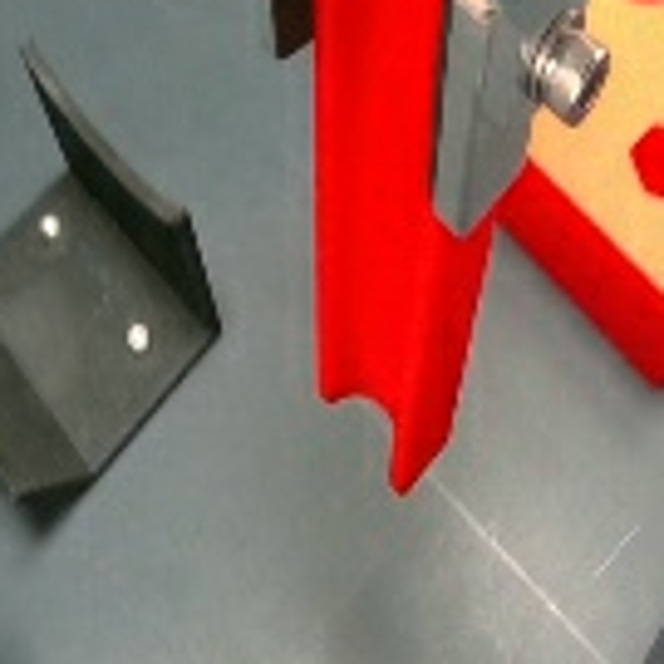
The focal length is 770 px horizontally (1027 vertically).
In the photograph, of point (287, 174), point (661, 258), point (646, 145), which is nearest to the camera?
point (661, 258)

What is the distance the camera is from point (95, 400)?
14.07 inches

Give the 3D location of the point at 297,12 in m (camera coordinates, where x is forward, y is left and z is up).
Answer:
(0.147, 0.007, 0.047)

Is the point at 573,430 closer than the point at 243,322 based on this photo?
Yes

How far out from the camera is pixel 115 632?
324mm

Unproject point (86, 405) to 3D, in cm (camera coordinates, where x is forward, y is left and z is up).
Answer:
(35.7, 11.2, -2.5)

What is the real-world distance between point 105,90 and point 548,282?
0.26 meters

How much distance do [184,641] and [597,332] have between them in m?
0.21

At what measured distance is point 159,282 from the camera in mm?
380

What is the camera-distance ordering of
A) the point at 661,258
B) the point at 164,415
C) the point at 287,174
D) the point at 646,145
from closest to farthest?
the point at 661,258
the point at 646,145
the point at 164,415
the point at 287,174

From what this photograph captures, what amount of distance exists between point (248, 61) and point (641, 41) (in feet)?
0.71

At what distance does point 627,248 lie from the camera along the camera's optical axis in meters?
0.32

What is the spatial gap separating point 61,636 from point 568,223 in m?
0.25

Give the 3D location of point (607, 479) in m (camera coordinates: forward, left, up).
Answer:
(0.330, -0.118, -0.047)

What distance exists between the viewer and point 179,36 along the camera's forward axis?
45.7 centimetres

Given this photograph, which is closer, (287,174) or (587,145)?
(587,145)

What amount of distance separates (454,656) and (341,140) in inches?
7.70

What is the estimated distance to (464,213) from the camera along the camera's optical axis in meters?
0.13

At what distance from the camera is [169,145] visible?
16.69 inches

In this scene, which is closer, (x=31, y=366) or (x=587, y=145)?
(x=587, y=145)

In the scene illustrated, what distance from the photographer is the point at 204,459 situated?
349 millimetres

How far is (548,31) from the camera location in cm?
10.5

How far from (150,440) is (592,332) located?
208mm
